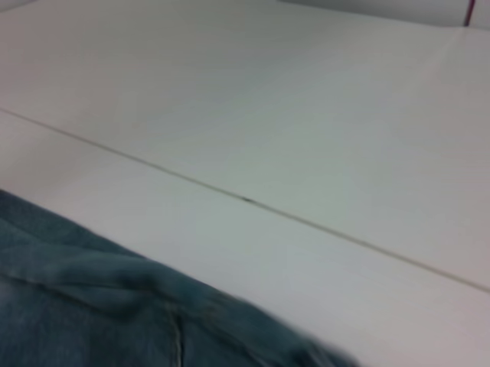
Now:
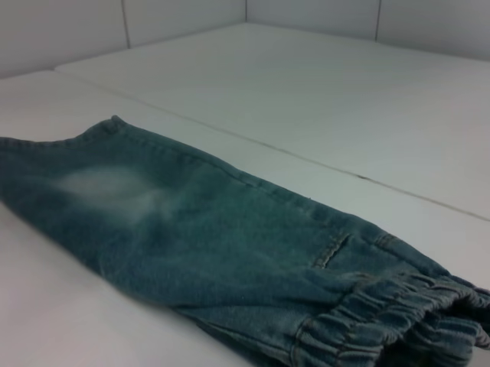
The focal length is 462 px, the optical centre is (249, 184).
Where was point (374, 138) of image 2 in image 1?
[260, 139]
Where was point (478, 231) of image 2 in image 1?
[371, 274]
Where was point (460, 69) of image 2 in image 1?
[354, 32]
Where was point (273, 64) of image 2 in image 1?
[150, 33]
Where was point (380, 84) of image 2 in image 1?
[270, 58]
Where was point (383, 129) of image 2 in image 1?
[271, 125]
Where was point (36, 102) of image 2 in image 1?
out of view
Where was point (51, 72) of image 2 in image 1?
out of view
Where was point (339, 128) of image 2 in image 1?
[222, 127]
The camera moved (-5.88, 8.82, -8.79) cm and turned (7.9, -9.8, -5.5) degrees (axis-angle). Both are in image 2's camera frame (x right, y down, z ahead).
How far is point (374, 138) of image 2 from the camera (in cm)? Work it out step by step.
Match in image 1: (260, 139)
Lens distortion: small
Without the rotation = (260, 139) rotated by (-7.9, 9.8, 5.5) degrees = (341, 208)
Disparity in y = 208 - 138 = 70 px
Pixels from centre = 208 - 184 = 24 px
Depth = (focal length · move down - pixels from centre · move ahead) / disparity = (462 · 8.82 - 24 · (-8.79)) / 70 = (4074.84 - (-210.96)) / 70 = 4285.8 / 70 = 61.2 cm
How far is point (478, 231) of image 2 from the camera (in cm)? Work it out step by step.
Match in image 1: (371, 274)
Lens distortion: small
Without the rotation = (371, 274) rotated by (-7.9, 9.8, 5.5) degrees = (454, 367)
Disparity in y = 367 - 231 = 136 px
Pixels from centre = 367 - 184 = 183 px
Depth = (focal length · move down - pixels from centre · move ahead) / disparity = (462 · 8.82 - 183 · (-8.79)) / 136 = (4074.84 - (-1608.57)) / 136 = 5683.41 / 136 = 41.8 cm
